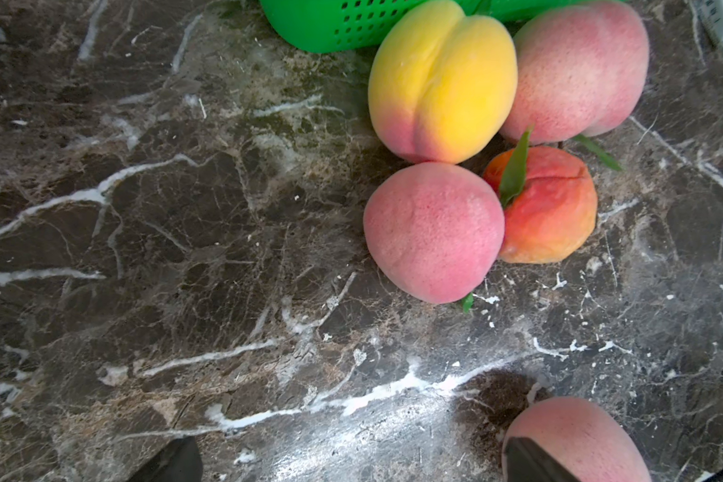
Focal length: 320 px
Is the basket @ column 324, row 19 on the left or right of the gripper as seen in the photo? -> left
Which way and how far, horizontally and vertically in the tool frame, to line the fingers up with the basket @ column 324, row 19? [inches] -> left by 0.6in, up by 4.9in
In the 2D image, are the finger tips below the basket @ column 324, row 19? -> yes
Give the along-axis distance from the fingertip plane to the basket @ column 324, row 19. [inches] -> 6.1in
